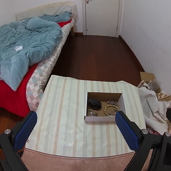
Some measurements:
A grasp on the black case at pixel [94, 103] requires a jaw opening of about 0.07 metres.
Between the black case at pixel [94, 103] and the closed door at pixel [102, 6], the greater distance from the camera belongs to the closed door.
A straight line from the striped table at pixel [62, 117] to the shallow cardboard box at pixel [99, 119] would be 0.18 metres long.
